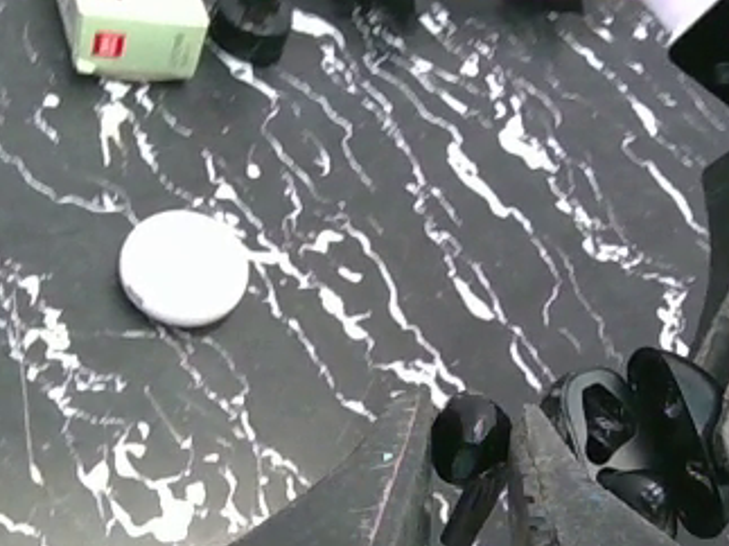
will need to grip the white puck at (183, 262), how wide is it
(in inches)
1.9
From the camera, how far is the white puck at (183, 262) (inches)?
13.8
